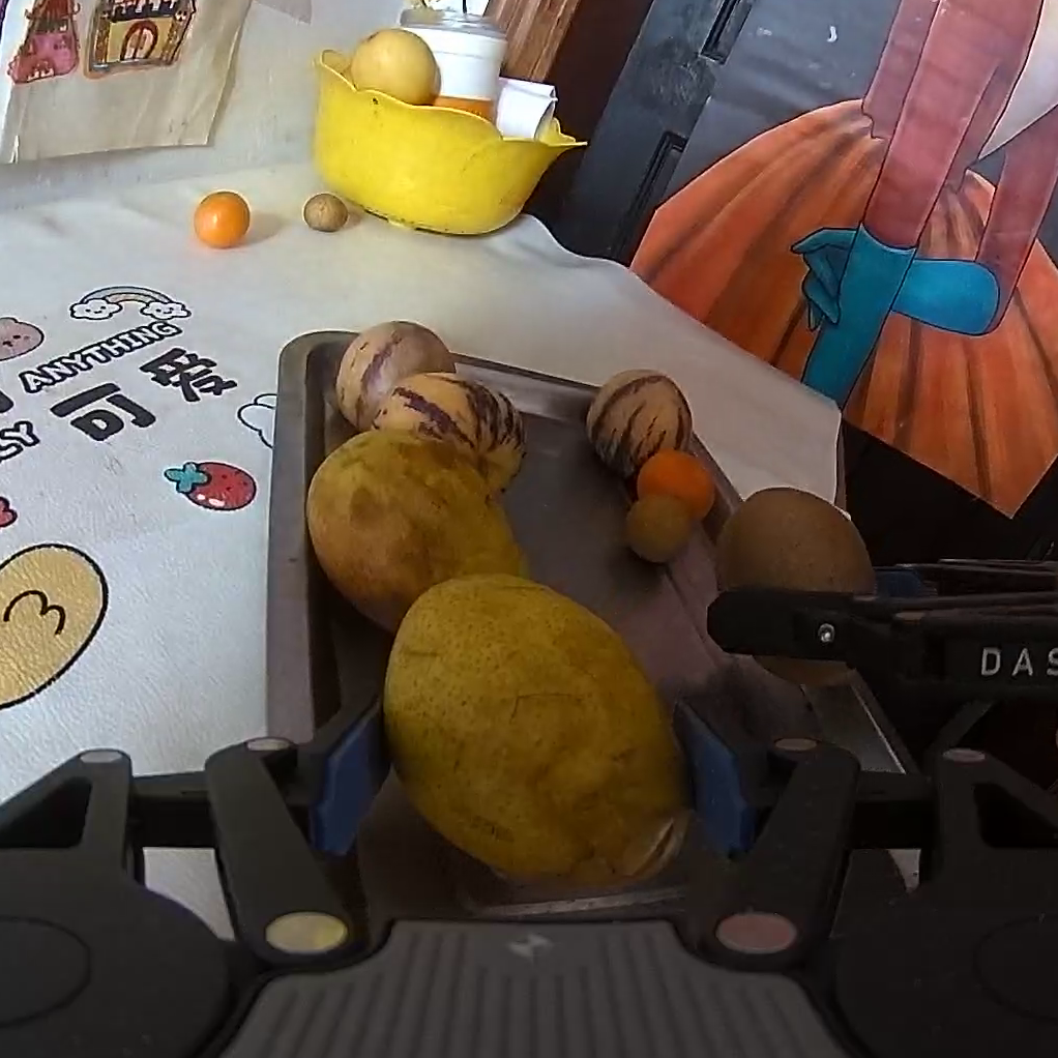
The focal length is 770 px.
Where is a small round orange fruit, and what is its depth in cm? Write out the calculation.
Location: (681, 476)
Endpoints: (643, 466), (714, 497)
Size in pixels = sqrt((714 - 643)^2 + (497 - 466)^2) = 77 px
Physical size: about 3.3 cm
Depth = focal length * physical size / size in pixels = 770 * 3.3 / 77 = 33.0 cm
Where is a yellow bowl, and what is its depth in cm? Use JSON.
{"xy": [429, 168], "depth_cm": 47.6}
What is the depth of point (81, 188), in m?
0.382
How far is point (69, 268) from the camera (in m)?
0.319
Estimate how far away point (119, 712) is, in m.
0.164
